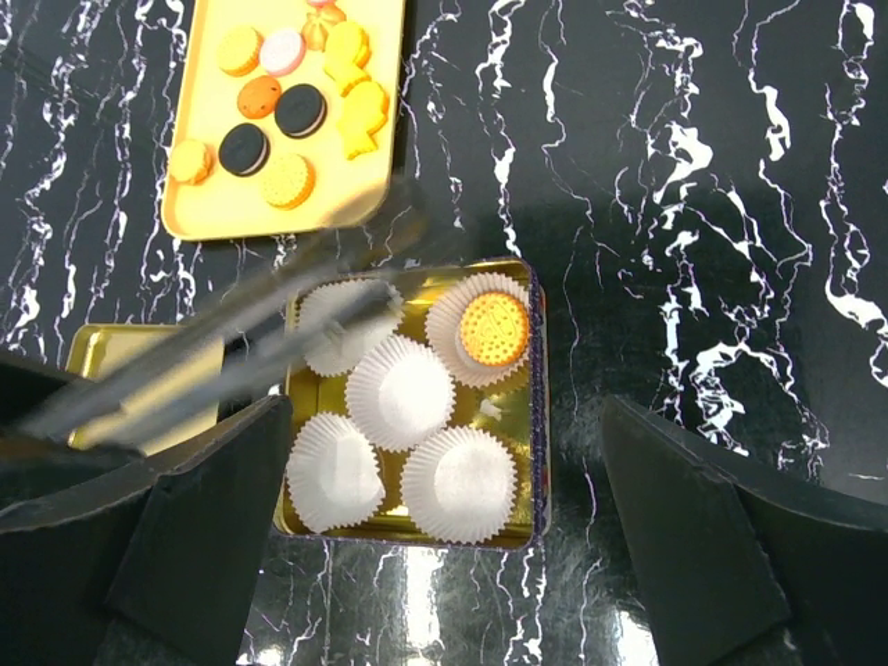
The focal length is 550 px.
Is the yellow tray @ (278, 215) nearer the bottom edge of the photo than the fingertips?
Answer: No.
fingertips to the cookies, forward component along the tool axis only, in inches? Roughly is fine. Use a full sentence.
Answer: Moving straight along its axis, the tool tip reaches the level of the cookies after 14 inches.
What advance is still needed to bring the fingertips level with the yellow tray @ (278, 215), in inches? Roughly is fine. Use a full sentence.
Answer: The yellow tray lies ahead of the gripper tips, along the gripper axis, by 11 inches.
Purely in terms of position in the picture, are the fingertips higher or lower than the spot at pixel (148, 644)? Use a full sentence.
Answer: In the picture, the fingertips appear higher than the spot at pixel (148, 644).
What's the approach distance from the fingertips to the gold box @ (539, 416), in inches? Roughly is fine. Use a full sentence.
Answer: For the fingertips to be even with the gold box, the arm must advance 3 inches.
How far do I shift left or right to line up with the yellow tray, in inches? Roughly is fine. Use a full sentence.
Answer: To be in line with the yellow tray, the fingertips should slide 5 inches to the left.
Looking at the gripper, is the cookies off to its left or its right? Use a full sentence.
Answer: The lateral correction needed for the cookies is to the left.
